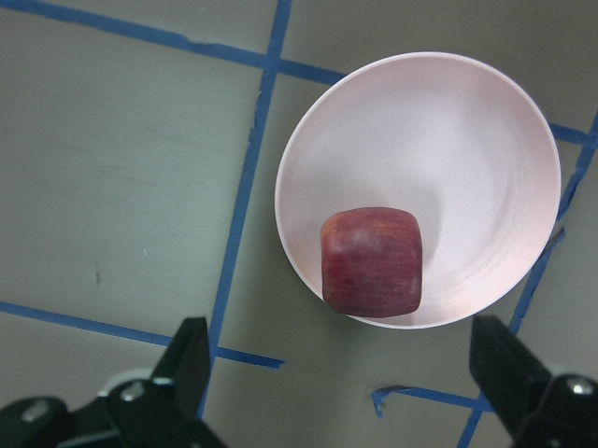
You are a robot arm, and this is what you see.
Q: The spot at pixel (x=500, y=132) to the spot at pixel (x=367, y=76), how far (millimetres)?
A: 103 millimetres
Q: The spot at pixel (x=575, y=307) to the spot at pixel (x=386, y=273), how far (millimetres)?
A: 199 millimetres
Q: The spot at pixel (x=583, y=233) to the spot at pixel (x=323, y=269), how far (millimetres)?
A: 213 millimetres
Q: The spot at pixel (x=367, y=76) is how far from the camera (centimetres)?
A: 28.5 centimetres
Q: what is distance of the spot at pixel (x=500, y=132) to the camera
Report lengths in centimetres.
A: 30.6 centimetres
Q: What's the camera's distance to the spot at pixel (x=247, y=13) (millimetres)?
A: 300 millimetres
